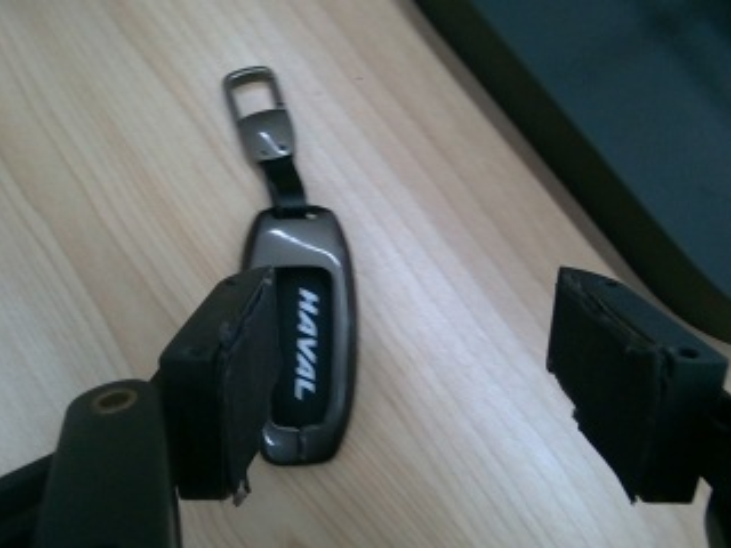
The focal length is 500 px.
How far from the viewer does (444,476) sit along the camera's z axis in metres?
0.179

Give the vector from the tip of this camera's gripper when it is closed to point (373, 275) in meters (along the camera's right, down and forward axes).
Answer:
(-0.007, -0.006, 0.079)

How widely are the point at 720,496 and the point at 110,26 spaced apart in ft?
0.794

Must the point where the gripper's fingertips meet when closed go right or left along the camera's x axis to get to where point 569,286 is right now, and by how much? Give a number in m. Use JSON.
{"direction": "right", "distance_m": 0.028}

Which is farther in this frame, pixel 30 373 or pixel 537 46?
pixel 537 46

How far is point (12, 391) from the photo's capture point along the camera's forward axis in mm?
172

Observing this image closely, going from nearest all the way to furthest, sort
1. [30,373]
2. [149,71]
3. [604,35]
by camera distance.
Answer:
[30,373] < [149,71] < [604,35]

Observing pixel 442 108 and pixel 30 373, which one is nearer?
pixel 30 373

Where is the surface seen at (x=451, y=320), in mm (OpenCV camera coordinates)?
(33, 18, 190)

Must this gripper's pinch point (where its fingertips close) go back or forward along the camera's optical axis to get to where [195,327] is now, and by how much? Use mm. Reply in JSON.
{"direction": "back", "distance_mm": 36}

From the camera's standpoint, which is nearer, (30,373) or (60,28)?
(30,373)

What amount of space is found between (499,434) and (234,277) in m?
0.130

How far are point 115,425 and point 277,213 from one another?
0.122 m

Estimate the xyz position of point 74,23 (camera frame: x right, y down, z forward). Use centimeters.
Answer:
(-11.8, -10.1, 20.1)

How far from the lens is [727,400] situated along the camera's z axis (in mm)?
68

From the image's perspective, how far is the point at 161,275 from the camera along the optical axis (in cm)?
18.4

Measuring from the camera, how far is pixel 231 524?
17.0 cm

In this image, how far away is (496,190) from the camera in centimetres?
20.3

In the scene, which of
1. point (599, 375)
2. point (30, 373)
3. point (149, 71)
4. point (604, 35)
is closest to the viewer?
point (599, 375)

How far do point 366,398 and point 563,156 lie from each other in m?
0.122

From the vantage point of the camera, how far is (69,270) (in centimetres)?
18.2

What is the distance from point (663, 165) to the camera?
21.1cm

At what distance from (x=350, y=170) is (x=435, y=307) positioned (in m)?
0.064

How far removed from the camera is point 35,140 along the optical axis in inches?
7.48

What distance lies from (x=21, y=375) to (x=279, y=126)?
0.128m

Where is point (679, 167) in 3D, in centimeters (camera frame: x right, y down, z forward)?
(13.6, -4.6, 21.2)

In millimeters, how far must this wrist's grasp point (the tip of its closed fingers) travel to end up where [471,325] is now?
85
